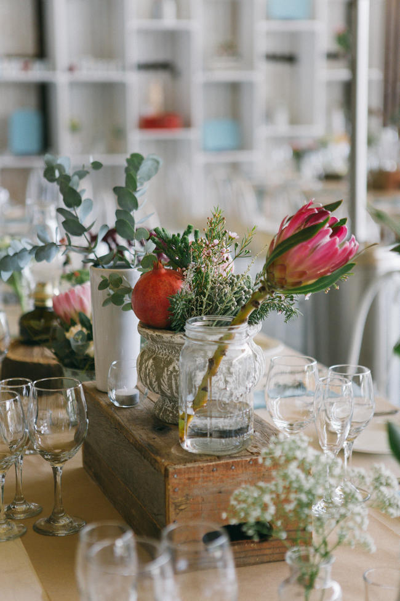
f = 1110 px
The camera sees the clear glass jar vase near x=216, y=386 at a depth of 1.38m.
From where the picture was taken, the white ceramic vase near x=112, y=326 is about 1.65m away.
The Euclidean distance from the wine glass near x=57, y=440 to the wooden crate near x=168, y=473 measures 0.19m.
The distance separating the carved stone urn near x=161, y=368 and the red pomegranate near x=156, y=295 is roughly 0.10m.
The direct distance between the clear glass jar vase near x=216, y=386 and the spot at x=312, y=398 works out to 0.22m.
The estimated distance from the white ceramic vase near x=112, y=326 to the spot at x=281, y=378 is 0.27m.
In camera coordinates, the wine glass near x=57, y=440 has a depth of 1.47m.
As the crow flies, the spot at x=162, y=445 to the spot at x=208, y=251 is 0.26m.
